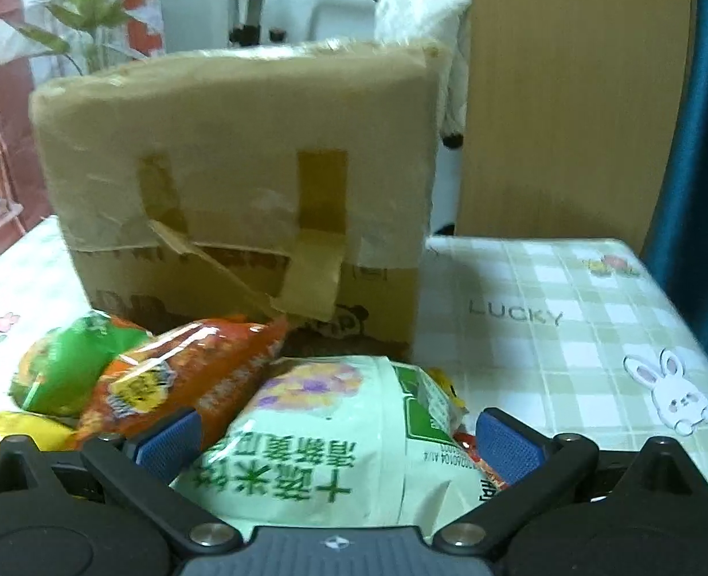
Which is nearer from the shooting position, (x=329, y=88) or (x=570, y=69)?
(x=329, y=88)

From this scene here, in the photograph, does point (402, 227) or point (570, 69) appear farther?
point (570, 69)

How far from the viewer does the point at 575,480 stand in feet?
0.232

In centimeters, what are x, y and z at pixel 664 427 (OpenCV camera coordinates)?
(24.1, 10.3, 25.4)

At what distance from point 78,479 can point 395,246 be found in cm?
20.4

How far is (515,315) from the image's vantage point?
36.9 centimetres

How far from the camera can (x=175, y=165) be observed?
0.238m

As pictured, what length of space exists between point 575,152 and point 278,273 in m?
0.475

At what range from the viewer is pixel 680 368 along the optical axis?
0.988 ft

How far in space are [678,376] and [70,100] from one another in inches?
20.57

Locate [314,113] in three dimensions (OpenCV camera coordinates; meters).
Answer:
(-0.020, -0.090, 0.207)

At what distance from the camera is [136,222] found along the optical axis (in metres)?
0.270

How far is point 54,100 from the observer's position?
222 millimetres

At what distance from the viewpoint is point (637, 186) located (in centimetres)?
49.0

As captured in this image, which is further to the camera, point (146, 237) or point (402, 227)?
point (146, 237)

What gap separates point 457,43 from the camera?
0.669 metres

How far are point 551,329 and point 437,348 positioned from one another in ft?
0.365

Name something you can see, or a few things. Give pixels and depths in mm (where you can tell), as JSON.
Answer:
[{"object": "box", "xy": [237, 186], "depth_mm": 241}, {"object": "orange bag", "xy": [191, 381]}, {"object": "wooden panel", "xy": [570, 89], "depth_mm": 481}, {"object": "pale green bag", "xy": [329, 456]}]
